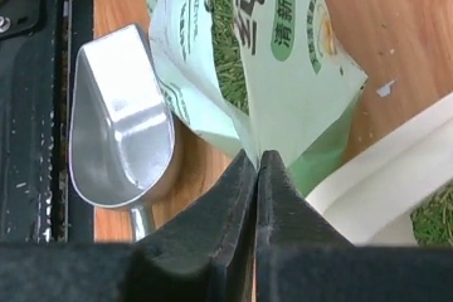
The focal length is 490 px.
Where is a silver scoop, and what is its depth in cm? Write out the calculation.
Position in the image: (123, 145)
Endpoints: (71, 132), (175, 132)
Apparent size = 175 − 71 = 104 px
Actual size ≈ 7.4 cm
Distance from the camera = focal length × actual size / apparent size = 490 × 7.4 / 104 = 34.9 cm
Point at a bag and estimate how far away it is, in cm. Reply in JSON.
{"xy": [254, 72], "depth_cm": 15.6}
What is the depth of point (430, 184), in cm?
19.7
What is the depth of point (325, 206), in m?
0.23
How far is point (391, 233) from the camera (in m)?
0.21
